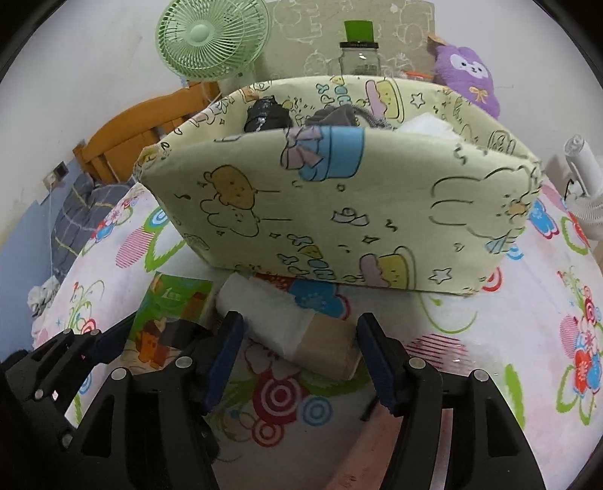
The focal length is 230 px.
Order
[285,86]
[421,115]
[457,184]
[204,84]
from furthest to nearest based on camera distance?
[204,84], [285,86], [421,115], [457,184]

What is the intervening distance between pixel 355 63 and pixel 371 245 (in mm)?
394

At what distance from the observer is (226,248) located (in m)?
0.130

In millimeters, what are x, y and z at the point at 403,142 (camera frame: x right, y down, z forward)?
(33, -37, 62)

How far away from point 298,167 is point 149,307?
12.4cm

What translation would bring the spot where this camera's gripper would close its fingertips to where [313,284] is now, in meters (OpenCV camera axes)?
(0.008, -0.020, 0.019)

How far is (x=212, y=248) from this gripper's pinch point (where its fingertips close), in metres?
0.069

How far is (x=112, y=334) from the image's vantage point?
4.06 inches

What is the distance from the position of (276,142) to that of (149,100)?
788 mm

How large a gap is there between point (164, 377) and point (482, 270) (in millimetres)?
154

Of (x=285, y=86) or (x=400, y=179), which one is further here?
(x=285, y=86)

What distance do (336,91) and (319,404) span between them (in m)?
0.233

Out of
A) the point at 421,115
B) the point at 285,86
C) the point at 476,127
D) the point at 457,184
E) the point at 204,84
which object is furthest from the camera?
the point at 204,84

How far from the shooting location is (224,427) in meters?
0.098

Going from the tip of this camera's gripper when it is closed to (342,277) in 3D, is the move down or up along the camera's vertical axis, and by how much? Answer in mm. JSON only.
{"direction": "up", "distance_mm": 26}

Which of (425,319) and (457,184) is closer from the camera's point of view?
(457,184)

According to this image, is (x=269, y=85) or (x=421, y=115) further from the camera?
(x=269, y=85)

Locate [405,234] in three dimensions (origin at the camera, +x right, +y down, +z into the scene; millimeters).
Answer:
(46, -10, 94)

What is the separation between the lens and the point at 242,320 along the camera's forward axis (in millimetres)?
114

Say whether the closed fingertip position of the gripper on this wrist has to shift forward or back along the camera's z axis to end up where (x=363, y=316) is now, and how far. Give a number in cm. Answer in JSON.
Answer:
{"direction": "back", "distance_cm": 2.1}

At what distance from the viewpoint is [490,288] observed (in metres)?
0.121

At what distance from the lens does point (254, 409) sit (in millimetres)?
105

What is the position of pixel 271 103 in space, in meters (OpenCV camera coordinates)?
(-0.025, -0.139, 0.174)

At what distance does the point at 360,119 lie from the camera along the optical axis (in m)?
0.179

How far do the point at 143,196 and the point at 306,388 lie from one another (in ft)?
1.085

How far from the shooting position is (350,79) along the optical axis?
155mm

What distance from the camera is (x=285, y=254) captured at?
4.90 inches
